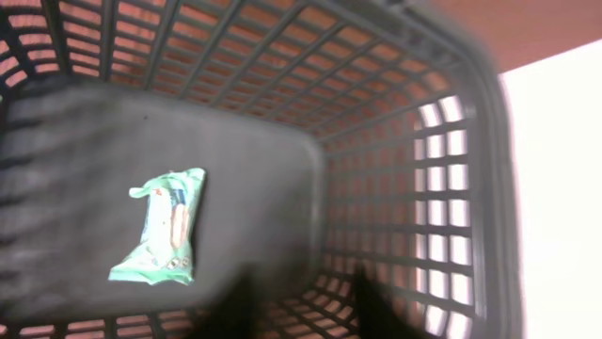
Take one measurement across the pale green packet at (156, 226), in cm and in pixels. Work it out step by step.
Actual size ≈ 11.3 cm
Opposite edges: (150, 283), (162, 175)
Size in pixels = √((162 - 150)² + (283 - 175)²) = 109 px
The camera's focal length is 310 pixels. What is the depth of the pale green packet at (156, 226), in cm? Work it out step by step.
Depth = focal length × actual size / size in pixels = 310 × 11.3 / 109 = 32.1 cm
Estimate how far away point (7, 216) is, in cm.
27.2
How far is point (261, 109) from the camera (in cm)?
37.6
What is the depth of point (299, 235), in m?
0.44
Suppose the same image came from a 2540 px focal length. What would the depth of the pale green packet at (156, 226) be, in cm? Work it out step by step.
Depth = focal length × actual size / size in pixels = 2540 × 11.3 / 109 = 263.3 cm
